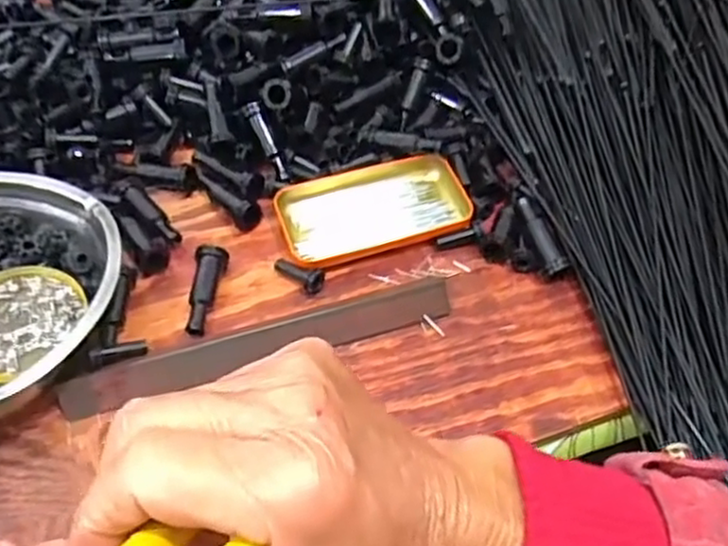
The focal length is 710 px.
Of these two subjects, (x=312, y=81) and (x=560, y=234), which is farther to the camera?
(x=312, y=81)

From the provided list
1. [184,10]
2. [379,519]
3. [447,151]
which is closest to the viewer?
[379,519]

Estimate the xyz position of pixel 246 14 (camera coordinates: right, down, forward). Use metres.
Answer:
(-0.100, -0.220, 0.606)

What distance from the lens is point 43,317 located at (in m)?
0.47

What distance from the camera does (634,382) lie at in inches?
18.83

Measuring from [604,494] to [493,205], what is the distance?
331 mm

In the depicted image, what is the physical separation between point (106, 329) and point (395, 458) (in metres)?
0.32

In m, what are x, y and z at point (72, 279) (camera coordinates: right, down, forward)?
(-0.199, 0.004, 0.487)

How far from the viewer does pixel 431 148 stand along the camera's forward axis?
57.7cm

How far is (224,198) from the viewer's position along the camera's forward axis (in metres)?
0.56

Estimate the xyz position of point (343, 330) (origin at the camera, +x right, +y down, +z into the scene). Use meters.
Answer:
(-0.014, 0.041, 0.505)

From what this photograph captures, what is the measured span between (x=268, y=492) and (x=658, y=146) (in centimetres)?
47.3

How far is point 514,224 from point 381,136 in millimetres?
131

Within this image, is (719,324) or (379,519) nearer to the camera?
(379,519)

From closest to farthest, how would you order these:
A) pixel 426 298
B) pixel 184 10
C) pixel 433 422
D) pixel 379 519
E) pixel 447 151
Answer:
pixel 379 519 → pixel 433 422 → pixel 426 298 → pixel 447 151 → pixel 184 10

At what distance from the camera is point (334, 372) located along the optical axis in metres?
0.23

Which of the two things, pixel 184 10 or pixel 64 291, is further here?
pixel 184 10

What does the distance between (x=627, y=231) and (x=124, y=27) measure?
45.6 centimetres

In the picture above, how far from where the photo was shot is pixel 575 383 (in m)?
0.48

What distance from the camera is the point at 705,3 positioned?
0.61 m

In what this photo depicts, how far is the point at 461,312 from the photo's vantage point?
1.686 feet

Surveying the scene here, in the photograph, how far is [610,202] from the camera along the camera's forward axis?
53.5 centimetres

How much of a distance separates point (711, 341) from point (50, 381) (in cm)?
43.7
